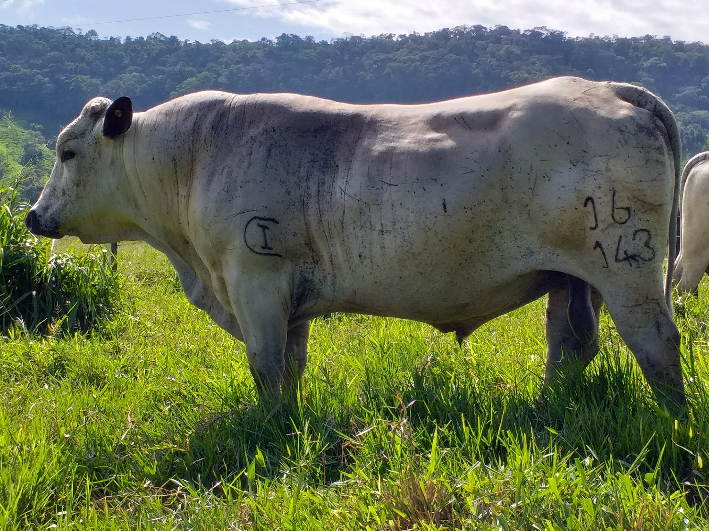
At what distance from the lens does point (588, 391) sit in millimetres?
3168

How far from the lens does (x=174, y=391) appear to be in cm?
410

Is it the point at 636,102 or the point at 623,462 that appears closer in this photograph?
the point at 623,462

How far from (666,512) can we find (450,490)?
0.72 m

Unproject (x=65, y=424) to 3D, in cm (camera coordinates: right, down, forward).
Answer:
(-161, 89, 361)

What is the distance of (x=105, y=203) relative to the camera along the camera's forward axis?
4.07 metres

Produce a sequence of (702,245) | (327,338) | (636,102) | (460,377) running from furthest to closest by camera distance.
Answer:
(702,245)
(327,338)
(460,377)
(636,102)

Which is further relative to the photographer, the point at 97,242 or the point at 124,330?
the point at 124,330

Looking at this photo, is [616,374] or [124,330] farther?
[124,330]

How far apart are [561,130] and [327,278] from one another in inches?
53.9

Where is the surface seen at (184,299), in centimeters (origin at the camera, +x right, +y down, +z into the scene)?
(-184, 37, 703)

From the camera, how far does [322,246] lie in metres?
3.38

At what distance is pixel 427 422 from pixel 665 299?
125 cm

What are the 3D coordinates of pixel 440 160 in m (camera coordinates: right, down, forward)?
(0.41, -0.50, 3.10)

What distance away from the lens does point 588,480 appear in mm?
2441

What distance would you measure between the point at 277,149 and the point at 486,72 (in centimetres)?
5482

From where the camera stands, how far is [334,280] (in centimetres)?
340

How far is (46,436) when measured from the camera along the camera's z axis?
345 cm

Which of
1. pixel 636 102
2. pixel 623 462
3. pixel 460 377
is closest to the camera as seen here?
pixel 623 462

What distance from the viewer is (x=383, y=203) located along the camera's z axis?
3.18 meters

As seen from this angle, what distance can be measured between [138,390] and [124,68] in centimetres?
6683

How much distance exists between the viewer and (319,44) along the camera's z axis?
2844 inches

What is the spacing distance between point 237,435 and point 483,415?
1.21 meters
